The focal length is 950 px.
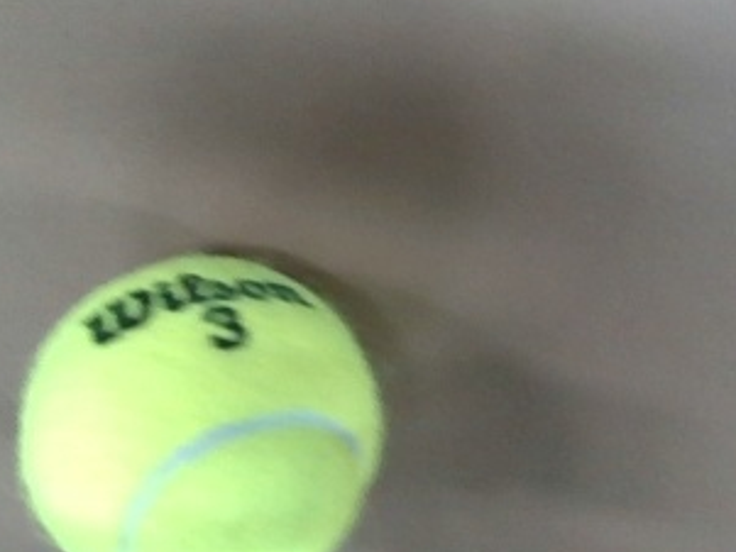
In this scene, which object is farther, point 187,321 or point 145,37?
point 145,37

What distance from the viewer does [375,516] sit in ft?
0.757

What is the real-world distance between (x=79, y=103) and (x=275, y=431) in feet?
0.298

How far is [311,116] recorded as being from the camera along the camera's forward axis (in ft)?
0.635

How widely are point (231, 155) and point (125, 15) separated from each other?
0.034 meters

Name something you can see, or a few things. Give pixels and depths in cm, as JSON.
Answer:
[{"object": "ball", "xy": [201, 433], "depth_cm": 14.4}]

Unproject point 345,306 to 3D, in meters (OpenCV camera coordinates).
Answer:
(-0.005, 0.007, 0.210)

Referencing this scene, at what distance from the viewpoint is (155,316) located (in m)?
0.147

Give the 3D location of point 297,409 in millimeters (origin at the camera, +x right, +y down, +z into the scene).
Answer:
(-11, 21, 151)

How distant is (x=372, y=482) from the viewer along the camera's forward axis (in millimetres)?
227

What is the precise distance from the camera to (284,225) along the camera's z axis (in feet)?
0.668

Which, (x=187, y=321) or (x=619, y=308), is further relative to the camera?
(x=619, y=308)

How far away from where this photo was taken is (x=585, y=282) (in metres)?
0.200

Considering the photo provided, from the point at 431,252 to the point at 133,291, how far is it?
72 millimetres

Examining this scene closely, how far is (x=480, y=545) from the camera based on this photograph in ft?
0.755

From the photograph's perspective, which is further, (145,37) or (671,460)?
(671,460)

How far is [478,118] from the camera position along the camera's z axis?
18.9cm

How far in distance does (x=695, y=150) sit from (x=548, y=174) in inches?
1.15
